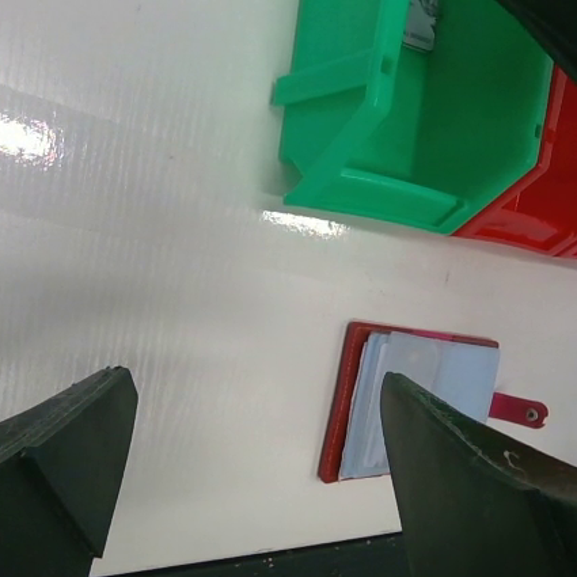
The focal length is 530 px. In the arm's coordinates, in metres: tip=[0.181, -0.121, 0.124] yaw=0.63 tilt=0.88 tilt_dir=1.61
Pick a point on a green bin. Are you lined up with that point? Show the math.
Green bin: pixel (402, 135)
Where the gripper would land, going straight down: (120, 313)
Gap right in the image ≈ 0.177 m
Gap up in the image ≈ 0.094 m
Image right, in the arm's axes = (cos(yaw), sin(yaw)) = (cos(0.63), sin(0.63)) = (0.808, 0.589)
Image up, in the arm's axes = (-sin(yaw), cos(yaw)) = (-0.589, 0.808)
Move = gap right × image right + gap up × image up = 0.177 × (0.808, 0.589) + 0.094 × (-0.589, 0.808) = (0.088, 0.180) m
Target = tip + move = (0.181, -0.121) + (0.088, 0.180) = (0.269, 0.059) m
Length of the move = √(0.088² + 0.180²) = 0.200 m
Lined up (within 0.02 m)? 0.200 ≥ 0.02, so no
